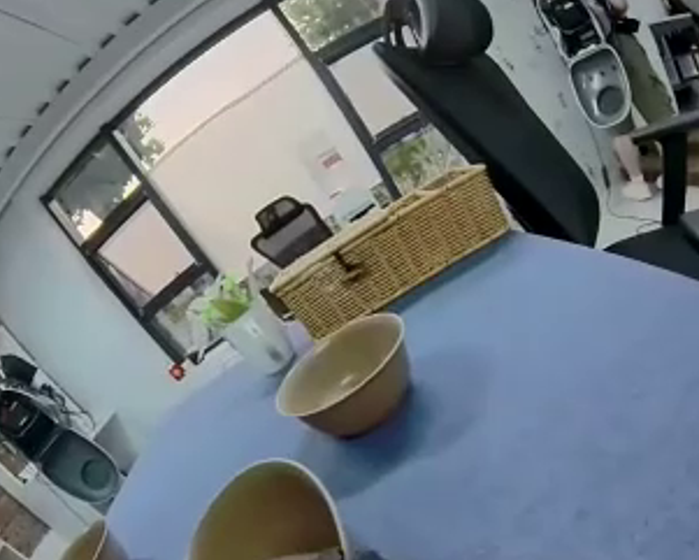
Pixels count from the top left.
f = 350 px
camera depth of the spot at pixel (x=228, y=393): 52.2 cm
farthest of the spot at pixel (x=474, y=263) and the spot at pixel (x=660, y=428): The spot at pixel (x=474, y=263)
the spot at pixel (x=226, y=200) → the spot at pixel (x=474, y=263) length: 300.5 cm
